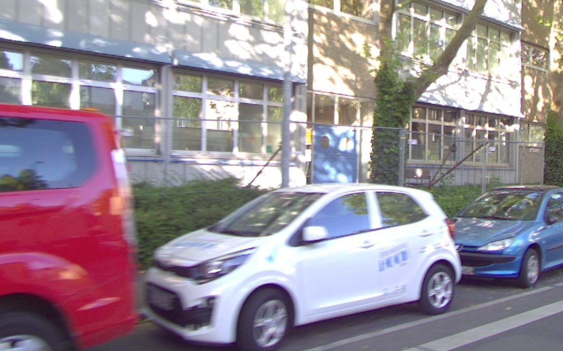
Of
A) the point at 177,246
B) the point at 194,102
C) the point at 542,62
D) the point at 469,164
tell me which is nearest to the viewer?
the point at 177,246

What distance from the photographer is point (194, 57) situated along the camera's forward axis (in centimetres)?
1363

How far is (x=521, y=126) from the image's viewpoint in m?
28.8

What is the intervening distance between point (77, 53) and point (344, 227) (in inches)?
354

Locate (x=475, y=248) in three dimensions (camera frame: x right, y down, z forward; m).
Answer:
(2.80, 1.01, 7.62)

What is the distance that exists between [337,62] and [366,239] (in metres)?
13.1

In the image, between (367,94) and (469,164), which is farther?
(469,164)

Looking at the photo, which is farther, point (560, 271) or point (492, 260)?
point (560, 271)

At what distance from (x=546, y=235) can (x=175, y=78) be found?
31.3ft

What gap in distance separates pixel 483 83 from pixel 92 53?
628 inches

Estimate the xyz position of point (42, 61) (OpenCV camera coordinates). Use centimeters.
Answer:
(-520, -241, 1208)

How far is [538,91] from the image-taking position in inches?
1028

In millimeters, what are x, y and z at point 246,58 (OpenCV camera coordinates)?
(-928, -3114, 14921)

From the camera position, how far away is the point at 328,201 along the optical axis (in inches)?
210

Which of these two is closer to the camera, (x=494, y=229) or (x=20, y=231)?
(x=20, y=231)

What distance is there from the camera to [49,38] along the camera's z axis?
1157 cm

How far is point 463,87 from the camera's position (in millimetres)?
21227

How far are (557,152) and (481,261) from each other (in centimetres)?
1397

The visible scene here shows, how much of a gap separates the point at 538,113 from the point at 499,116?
13.9 feet

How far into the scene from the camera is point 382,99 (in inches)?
541

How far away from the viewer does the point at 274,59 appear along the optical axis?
15.6 meters

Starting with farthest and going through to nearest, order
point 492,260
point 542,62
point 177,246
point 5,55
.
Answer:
1. point 542,62
2. point 5,55
3. point 492,260
4. point 177,246

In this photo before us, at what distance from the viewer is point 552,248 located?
8015mm
